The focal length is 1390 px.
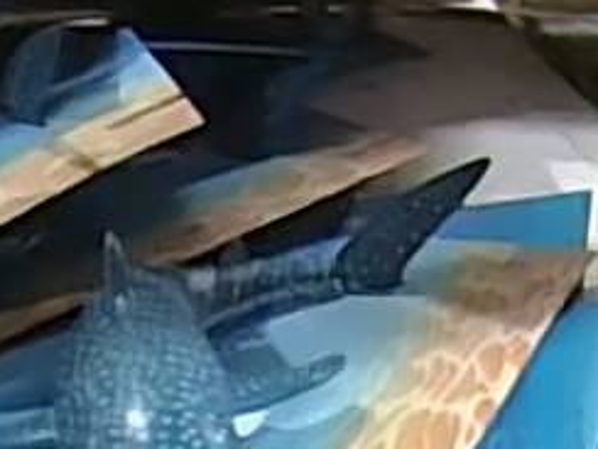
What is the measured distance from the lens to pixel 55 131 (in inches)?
24.12

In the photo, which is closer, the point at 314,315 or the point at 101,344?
the point at 101,344

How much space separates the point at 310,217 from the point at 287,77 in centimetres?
11.4

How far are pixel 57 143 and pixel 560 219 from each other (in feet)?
0.811

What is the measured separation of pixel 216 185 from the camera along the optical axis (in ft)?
2.376

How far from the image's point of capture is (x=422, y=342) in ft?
1.819

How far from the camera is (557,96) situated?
3.013ft

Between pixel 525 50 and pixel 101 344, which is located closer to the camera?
pixel 101 344

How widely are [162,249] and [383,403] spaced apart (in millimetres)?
185

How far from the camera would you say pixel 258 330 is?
1.929 ft

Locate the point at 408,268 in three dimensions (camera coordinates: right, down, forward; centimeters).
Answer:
(4.8, 2.0, 62.1)

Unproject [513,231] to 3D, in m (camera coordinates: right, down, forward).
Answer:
(0.104, 0.004, 0.682)

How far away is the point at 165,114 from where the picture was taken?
581 millimetres

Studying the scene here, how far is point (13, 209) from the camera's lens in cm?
57.1

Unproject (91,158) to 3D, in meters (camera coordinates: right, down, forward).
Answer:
(-0.086, -0.027, 0.575)

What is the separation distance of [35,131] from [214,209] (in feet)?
0.345

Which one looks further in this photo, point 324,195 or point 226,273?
point 324,195

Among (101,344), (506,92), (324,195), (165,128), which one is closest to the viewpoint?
(101,344)

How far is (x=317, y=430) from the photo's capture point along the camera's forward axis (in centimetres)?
50.0

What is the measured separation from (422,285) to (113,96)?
0.531ft

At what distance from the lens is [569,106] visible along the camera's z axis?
2.959ft

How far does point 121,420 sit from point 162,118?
0.194m

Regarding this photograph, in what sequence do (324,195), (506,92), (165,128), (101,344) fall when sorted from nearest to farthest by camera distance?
(101,344)
(165,128)
(324,195)
(506,92)
